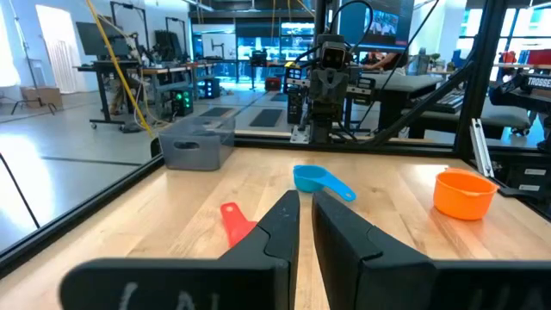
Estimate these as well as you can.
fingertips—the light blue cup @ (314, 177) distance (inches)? 15.7 in
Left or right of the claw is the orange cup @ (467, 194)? right
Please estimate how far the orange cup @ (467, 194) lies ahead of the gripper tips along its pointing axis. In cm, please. 27.9 cm
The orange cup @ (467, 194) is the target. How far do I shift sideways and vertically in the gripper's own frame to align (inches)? 10.9 in right / 5.5 in down
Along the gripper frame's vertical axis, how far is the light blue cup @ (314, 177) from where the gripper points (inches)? 5.9 in down
